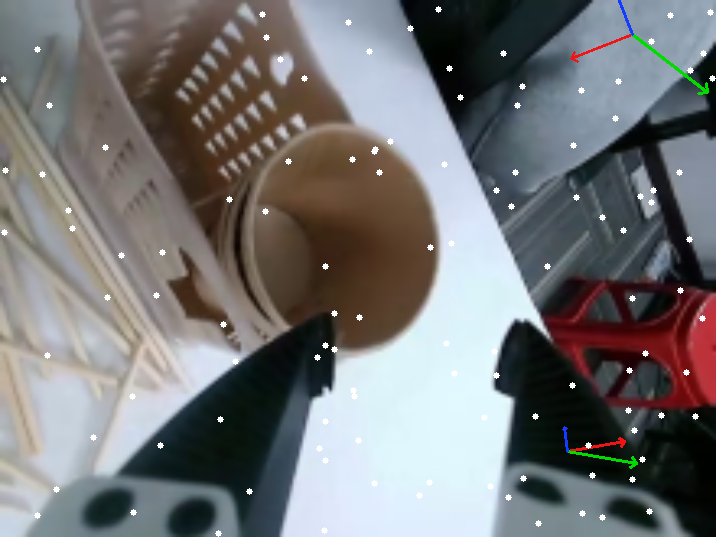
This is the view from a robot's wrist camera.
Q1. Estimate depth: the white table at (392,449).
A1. 39.8 cm.

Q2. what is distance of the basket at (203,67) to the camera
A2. 25.2 cm.

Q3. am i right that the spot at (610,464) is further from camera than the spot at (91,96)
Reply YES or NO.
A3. NO.

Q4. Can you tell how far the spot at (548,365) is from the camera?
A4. 11.1 cm.

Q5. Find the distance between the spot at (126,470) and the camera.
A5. 8.0 cm.

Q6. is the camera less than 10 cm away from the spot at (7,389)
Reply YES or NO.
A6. NO.

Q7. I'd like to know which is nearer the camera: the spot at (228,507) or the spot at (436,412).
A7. The spot at (228,507).

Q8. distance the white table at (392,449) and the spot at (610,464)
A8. 33.4 cm.

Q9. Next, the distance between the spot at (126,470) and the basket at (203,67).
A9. 22.1 cm.

